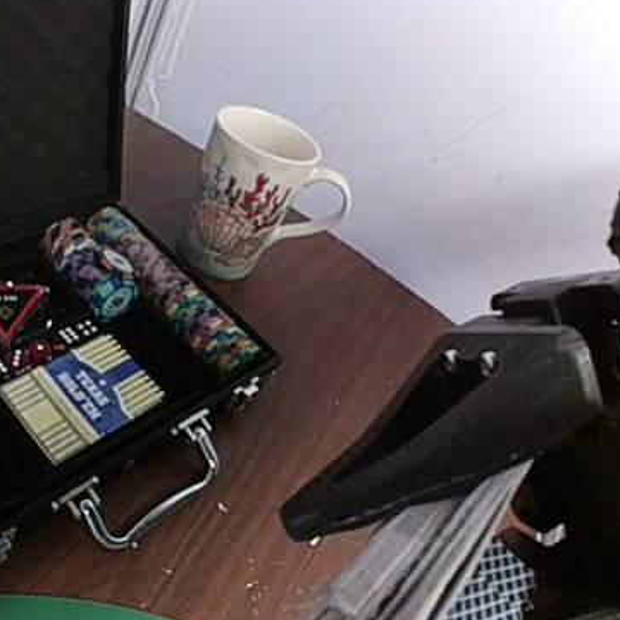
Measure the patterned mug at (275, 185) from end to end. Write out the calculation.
Real size ≈ 13.7 cm
Edges: (253, 270), (292, 125)
Size in pixels = √((292 − 253)² + (270 − 125)²) = 150 px
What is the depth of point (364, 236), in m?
0.708
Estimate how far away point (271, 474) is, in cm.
40.7
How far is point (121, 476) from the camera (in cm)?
35.8
